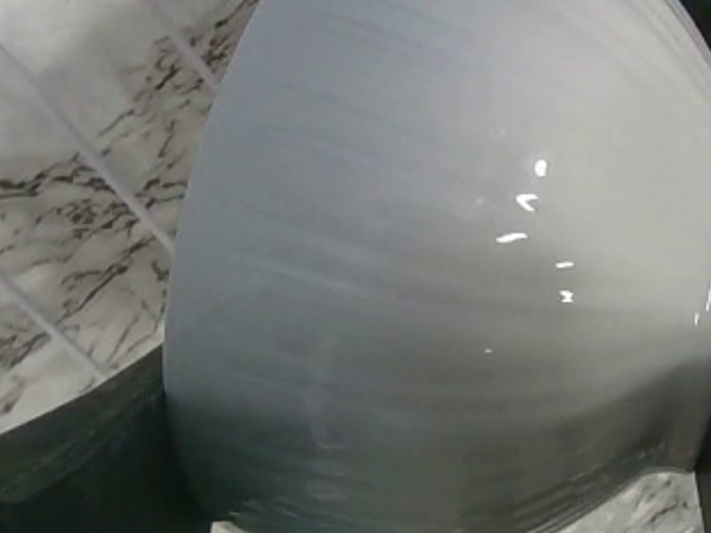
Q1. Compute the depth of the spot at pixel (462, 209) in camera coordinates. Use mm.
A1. 99 mm

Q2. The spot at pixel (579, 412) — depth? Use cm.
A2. 10.6 cm

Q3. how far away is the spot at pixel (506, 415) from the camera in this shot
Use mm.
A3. 104 mm

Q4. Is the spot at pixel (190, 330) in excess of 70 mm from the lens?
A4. yes

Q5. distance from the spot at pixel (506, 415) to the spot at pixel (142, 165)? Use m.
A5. 0.152 m

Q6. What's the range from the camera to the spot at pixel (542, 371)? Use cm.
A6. 10.3 cm

